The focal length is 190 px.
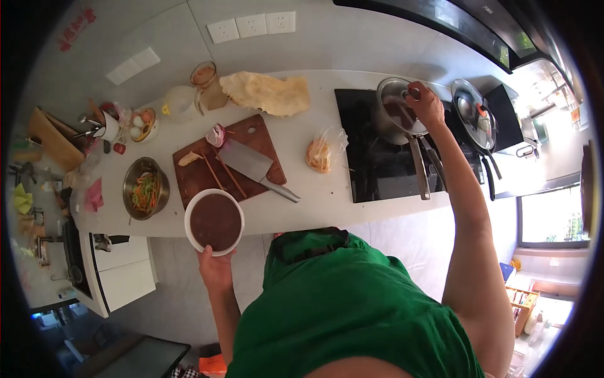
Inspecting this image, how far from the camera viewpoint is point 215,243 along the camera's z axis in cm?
37.0

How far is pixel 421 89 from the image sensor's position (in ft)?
1.154

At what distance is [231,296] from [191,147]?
487mm

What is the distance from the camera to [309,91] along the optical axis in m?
0.653

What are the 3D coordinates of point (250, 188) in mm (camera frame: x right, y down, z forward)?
(-154, -1, 575)

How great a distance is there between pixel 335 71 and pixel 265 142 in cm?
42.2

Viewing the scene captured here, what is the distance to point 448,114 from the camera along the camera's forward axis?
603 millimetres

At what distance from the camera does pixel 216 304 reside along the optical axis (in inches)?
13.07

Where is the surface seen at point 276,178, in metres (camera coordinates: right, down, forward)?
(-0.074, -0.031, 0.583)

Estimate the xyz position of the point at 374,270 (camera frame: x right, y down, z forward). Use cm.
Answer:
(9.8, 10.9, 23.0)

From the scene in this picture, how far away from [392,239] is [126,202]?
1700 millimetres

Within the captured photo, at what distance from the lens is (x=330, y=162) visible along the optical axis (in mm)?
590

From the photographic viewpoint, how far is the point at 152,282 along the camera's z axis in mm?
1160

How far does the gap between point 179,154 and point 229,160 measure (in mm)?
193

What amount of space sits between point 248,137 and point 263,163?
11.0 cm

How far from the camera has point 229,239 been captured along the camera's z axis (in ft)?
1.227

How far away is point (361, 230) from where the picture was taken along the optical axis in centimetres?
138.5

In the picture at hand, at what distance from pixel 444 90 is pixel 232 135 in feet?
3.545
